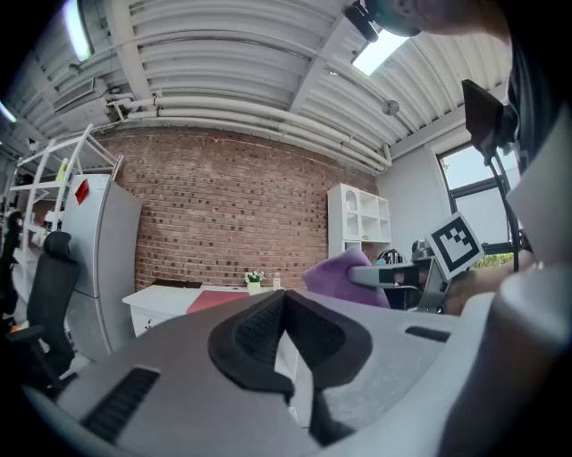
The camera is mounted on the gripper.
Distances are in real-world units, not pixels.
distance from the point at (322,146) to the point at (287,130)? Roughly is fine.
Around 57 centimetres, point to point.

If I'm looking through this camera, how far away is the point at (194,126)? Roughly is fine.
Around 126 centimetres.

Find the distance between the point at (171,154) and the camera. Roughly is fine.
115 centimetres from the camera.

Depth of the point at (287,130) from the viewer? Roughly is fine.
Estimated at 141 centimetres.

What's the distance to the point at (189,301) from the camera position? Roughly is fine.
Approximately 73 centimetres.

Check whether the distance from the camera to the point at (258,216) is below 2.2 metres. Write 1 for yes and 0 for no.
1

